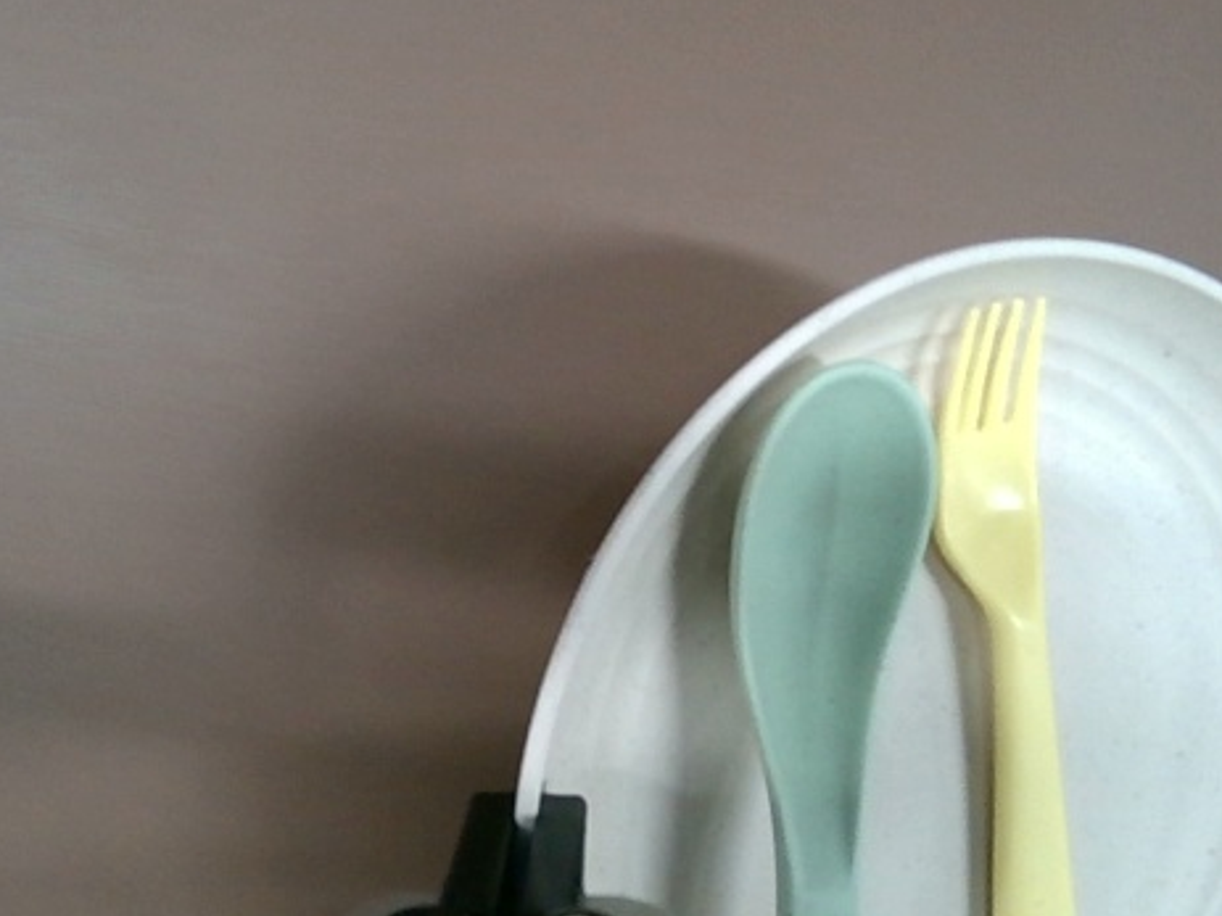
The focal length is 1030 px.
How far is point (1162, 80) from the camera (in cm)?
26.8
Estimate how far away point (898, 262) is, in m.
0.256
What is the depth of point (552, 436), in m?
0.239
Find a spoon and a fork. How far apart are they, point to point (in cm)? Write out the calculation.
Spoon: pixel (835, 508), depth ≈ 17.0 cm
Fork: pixel (988, 423), depth ≈ 18.0 cm
Gap in the image plane ≈ 3.3 cm
Depth gap = 18.0 − 17.0 = 1.0 cm
Distance = √(gap in the image plane² + depth gap²) = √(3.3² + 1.0²) = 3.4 cm
